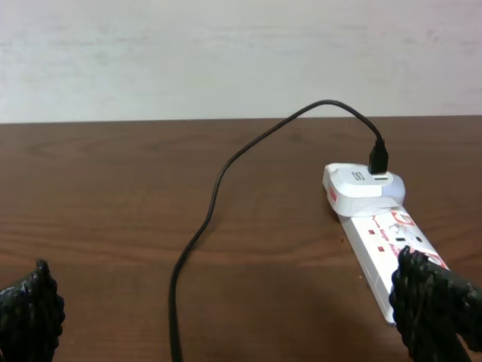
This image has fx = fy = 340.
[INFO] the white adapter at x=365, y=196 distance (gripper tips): 27 centimeters
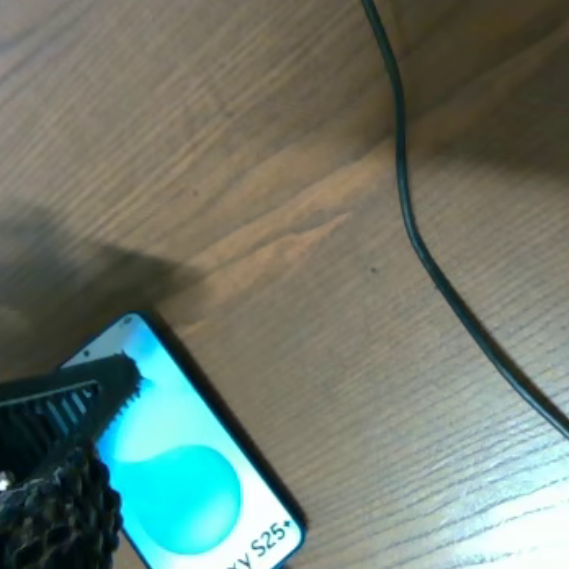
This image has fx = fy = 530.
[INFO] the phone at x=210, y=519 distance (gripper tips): 22 centimeters
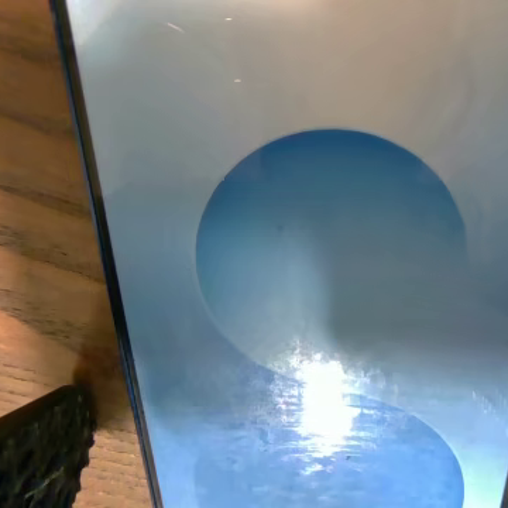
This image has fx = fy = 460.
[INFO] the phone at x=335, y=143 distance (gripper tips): 6 centimeters
